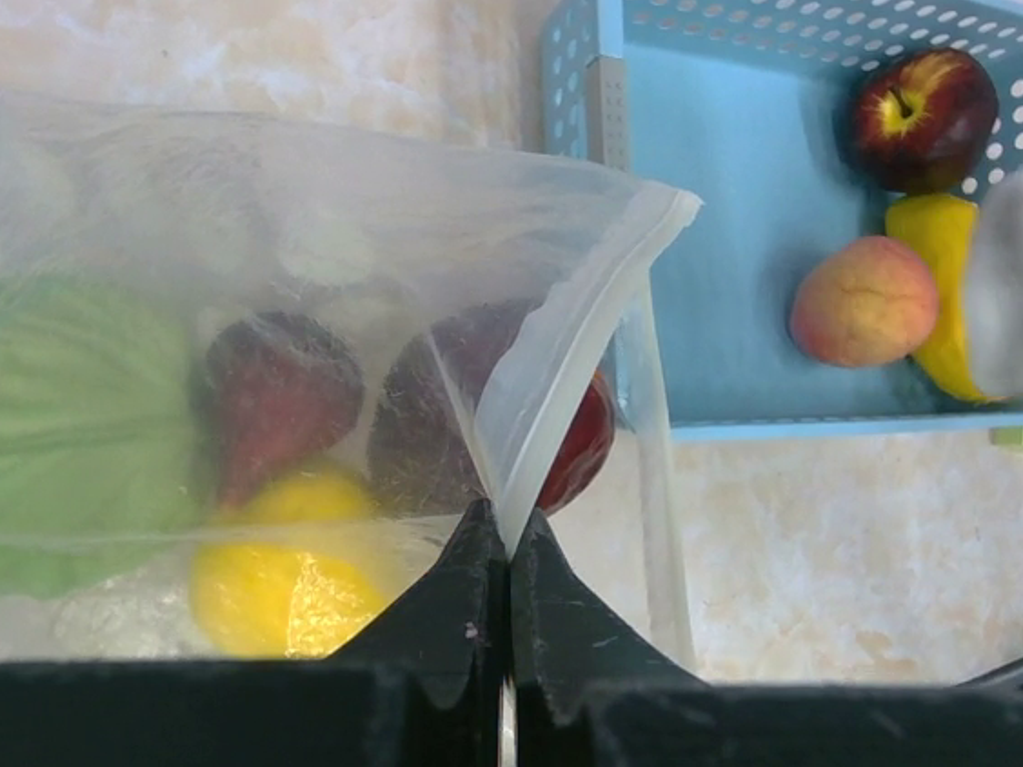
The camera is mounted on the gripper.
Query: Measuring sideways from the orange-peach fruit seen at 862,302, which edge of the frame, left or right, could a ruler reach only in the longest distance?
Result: Left
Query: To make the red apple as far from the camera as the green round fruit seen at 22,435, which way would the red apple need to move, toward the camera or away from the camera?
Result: Toward the camera
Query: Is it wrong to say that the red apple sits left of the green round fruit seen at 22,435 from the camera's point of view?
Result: Yes
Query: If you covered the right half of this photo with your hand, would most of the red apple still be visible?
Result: No
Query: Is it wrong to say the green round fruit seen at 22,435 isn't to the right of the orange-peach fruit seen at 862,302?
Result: No
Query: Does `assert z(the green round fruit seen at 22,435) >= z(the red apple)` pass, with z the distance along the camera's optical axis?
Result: No
